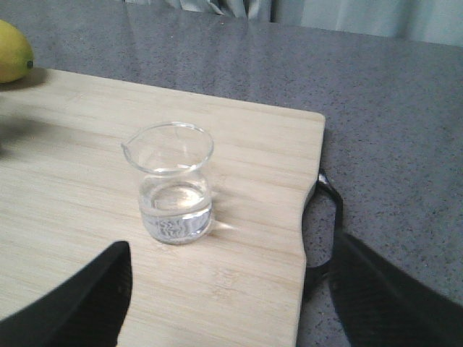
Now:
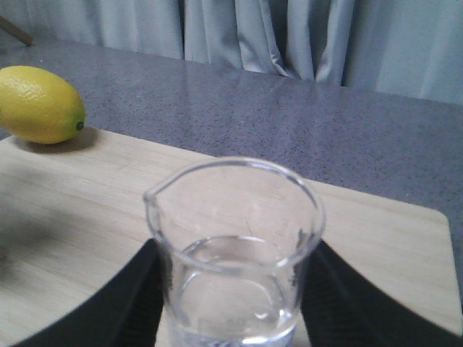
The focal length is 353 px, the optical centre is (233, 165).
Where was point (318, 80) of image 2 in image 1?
[250, 17]
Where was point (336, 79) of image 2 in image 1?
[265, 15]
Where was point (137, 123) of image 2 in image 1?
[82, 63]
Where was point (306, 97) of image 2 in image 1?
[237, 34]
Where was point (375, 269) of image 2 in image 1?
[265, 152]
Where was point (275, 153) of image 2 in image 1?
[205, 82]
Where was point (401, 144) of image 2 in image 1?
[311, 69]
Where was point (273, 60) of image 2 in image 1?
[209, 0]
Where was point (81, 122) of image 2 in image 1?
[31, 61]
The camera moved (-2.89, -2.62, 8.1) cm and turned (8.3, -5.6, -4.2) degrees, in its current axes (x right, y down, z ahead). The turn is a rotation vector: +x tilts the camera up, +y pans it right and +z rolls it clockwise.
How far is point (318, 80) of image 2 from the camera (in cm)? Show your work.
Same point in image 1: (250, 17)
Lens distortion: small
Without the rotation = (250, 17) rotated by (-8.3, 5.6, 4.2) degrees = (292, 76)
Parallax in x = 292 - 318 = -26 px
Pixels from centre = 292 - 233 = 59 px
Depth = (focal length * move right - pixels from centre * move ahead) / parallax = (353 * (-2.89) - 59 * 8.1) / (-26) = (-1020.17 - 477.9) / (-26) = -1498.07 / (-26) = 57.6 cm
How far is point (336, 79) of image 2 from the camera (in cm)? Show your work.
Same point in image 1: (265, 15)
Lens distortion: small
Without the rotation = (265, 15) rotated by (-8.3, 5.6, 4.2) degrees = (307, 74)
Parallax in x = 307 - 336 = -29 px
Pixels from centre = 307 - 233 = 74 px
Depth = (focal length * move right - pixels from centre * move ahead) / parallax = (353 * (-2.89) - 74 * 8.1) / (-29) = (-1020.17 - 599.4) / (-29) = -1619.57 / (-29) = 55.8 cm
